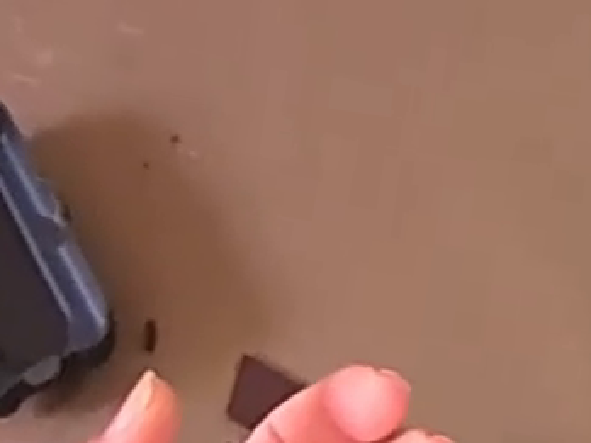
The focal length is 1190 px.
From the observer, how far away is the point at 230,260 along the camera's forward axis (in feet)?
1.298

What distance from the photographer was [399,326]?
1.238 ft

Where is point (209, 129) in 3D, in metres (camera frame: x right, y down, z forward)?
(-0.030, -0.033, 0.425)

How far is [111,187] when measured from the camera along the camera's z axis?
41.4 centimetres

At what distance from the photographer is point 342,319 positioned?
0.381 metres

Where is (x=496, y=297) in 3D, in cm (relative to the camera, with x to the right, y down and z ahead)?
(6.4, 2.4, 38.0)

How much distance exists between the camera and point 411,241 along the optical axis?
393mm

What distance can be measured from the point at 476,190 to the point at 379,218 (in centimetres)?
3.4

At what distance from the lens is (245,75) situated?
17.08 inches

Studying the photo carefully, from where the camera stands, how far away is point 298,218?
403 millimetres

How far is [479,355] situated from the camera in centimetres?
37.0

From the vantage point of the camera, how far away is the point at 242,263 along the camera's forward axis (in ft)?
1.296

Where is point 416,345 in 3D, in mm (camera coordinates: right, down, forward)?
(38, 38, 372)
